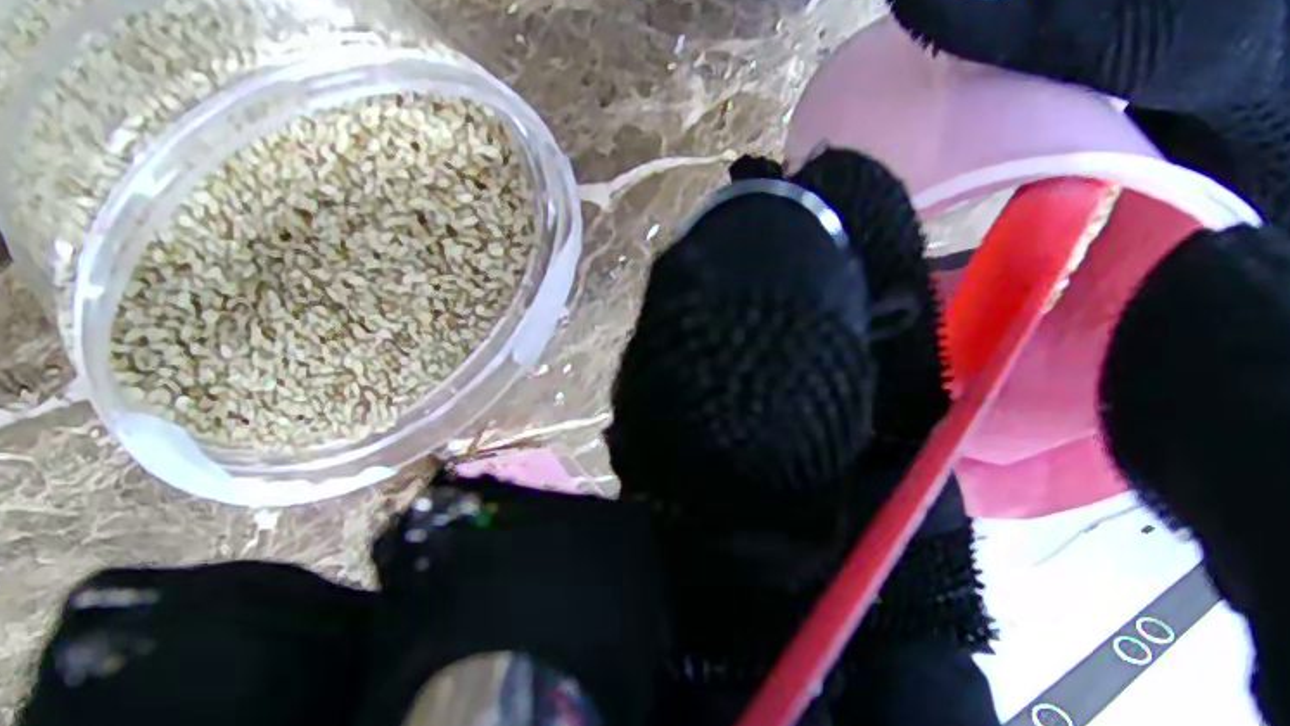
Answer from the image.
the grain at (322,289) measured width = 7.1 centimetres
